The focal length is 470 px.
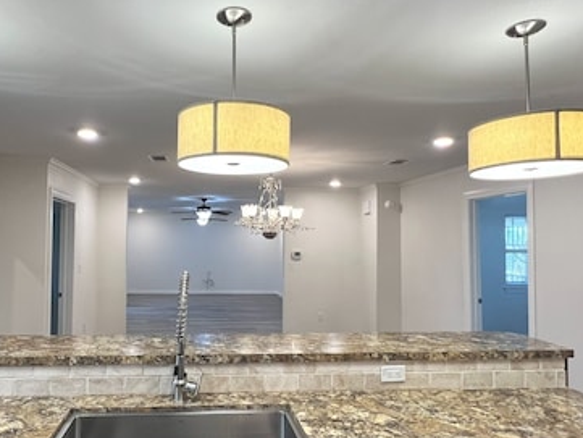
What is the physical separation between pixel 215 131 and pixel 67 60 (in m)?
1.02

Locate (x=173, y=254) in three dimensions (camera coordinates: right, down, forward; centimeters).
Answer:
(-323, 96, 1238)

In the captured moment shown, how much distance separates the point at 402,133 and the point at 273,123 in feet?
7.39

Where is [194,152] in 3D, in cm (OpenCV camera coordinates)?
(-34, -22, 157)

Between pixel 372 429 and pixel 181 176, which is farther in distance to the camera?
pixel 181 176

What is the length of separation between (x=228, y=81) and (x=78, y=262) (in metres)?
3.90

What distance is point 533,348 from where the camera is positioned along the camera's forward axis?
6.97ft

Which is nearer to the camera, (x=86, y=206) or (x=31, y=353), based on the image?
(x=31, y=353)

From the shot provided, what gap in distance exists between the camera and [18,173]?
13.7 ft

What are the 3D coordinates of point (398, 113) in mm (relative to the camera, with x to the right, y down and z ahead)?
(654, -666, 3133)

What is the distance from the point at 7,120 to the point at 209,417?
2.50m

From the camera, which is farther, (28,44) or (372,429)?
(28,44)

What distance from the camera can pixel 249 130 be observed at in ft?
5.10

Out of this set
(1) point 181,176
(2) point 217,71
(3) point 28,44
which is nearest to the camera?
(3) point 28,44

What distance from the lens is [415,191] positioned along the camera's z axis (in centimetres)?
629

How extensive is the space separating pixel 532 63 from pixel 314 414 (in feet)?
6.17

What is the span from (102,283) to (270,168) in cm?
543

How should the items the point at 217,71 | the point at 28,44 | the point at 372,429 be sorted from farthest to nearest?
the point at 217,71 > the point at 28,44 > the point at 372,429

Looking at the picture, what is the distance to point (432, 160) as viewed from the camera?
16.1ft

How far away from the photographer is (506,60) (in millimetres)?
2317

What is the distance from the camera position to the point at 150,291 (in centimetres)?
1227

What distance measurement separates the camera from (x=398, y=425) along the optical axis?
1.58 metres

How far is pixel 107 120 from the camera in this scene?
120 inches
